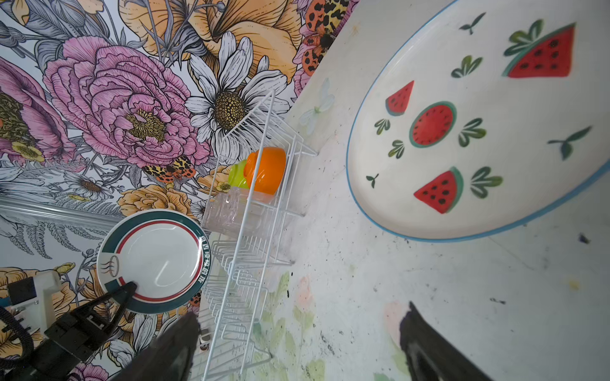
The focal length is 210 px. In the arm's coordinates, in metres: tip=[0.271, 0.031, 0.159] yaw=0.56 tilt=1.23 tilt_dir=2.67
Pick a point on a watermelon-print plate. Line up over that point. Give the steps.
Watermelon-print plate: at (478, 132)
Going straight down, the gripper lands at: (450, 321)
Error right in the picture ≈ 0.069 m
Error up in the picture ≈ 0.119 m
Picture right, in the arm's axes = (cos(yaw), sin(yaw)) = (cos(0.56), sin(0.56)) = (0.847, 0.531)
Picture up, in the arm's axes = (-sin(yaw), cos(yaw)) = (-0.531, 0.847)
Move = error right · picture right + error up · picture up = 0.069 · (0.847, 0.531) + 0.119 · (-0.531, 0.847) = (-0.005, 0.137) m
Target = tip + move = (0.271, 0.031) + (-0.005, 0.137) = (0.266, 0.168) m
Distance to move = √((-0.005)² + 0.137²) = 0.137 m
Lined up before the move (within 0.02 m)? 0.137 ≥ 0.02, so no
